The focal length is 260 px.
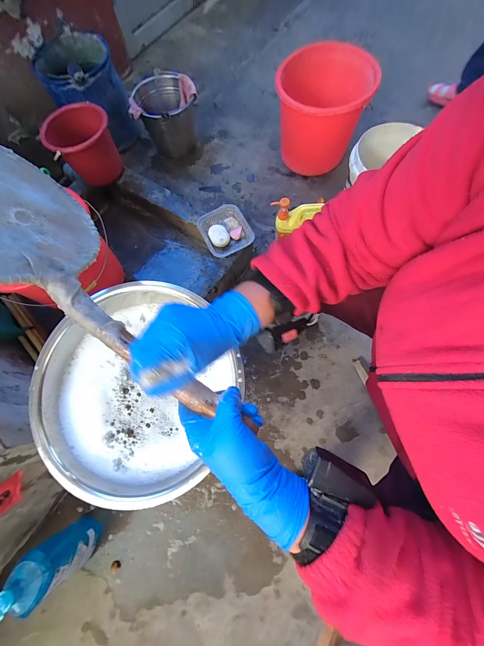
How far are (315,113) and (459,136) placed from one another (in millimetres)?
817

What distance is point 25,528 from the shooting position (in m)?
0.679

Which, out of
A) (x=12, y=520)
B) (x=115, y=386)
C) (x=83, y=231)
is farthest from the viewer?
(x=12, y=520)

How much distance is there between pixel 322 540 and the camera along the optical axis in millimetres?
224

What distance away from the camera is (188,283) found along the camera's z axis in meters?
0.916

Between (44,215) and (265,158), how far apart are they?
3.304 ft

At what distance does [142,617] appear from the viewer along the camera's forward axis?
0.659 m

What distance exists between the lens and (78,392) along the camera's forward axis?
0.513 metres

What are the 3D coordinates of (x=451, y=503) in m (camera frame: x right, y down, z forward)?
(0.163, 0.141, 0.200)

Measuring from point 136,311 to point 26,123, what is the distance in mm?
1194

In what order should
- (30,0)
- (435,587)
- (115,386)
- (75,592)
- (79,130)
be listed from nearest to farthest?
(435,587) → (115,386) → (75,592) → (79,130) → (30,0)

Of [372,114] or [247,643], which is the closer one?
[247,643]

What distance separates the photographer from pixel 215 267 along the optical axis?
820 millimetres

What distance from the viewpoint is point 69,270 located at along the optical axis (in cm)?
36.1

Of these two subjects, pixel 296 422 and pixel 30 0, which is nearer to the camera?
pixel 296 422

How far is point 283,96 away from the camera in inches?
32.11

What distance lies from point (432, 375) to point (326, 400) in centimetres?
61.6

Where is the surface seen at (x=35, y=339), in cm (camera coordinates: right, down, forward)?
(-65.5, 5.1, 81.3)

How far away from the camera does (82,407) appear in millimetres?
503

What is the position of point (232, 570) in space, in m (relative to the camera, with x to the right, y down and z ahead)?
(-0.025, 0.658, 0.681)

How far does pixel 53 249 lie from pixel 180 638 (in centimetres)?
93.7

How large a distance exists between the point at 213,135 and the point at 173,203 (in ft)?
1.743
